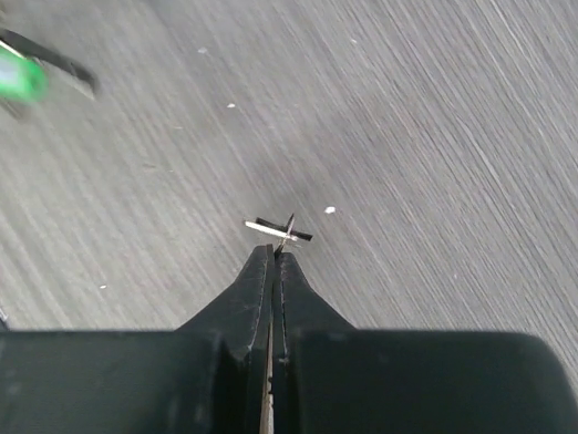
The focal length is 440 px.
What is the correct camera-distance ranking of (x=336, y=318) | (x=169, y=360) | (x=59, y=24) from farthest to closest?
1. (x=59, y=24)
2. (x=336, y=318)
3. (x=169, y=360)

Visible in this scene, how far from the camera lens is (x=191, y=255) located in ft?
0.797

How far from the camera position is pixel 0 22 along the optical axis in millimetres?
231

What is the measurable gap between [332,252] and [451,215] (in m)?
0.071

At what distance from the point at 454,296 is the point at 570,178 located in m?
0.096

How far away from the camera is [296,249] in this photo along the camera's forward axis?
9.68 inches

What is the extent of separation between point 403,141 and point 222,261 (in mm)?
123

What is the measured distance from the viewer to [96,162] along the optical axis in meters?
0.237

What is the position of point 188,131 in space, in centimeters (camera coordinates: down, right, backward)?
(-4.8, -5.6, -23.9)

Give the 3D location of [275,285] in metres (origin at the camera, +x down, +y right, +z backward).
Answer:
(0.017, -0.003, -0.109)

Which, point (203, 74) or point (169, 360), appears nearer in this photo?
point (169, 360)

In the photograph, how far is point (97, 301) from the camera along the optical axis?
0.241 m

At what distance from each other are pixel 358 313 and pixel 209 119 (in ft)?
0.454

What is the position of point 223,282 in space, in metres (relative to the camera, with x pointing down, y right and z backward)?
(0.037, -0.037, -0.244)

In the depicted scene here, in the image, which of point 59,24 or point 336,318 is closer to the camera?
point 336,318

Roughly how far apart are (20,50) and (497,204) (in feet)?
0.926

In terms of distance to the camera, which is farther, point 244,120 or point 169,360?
point 244,120

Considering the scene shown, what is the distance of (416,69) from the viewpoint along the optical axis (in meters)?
0.245

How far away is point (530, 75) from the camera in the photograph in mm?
248

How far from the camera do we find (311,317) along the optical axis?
0.286ft

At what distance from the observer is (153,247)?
241 millimetres

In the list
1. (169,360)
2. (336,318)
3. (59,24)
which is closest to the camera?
(169,360)

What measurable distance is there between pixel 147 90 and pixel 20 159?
81 millimetres
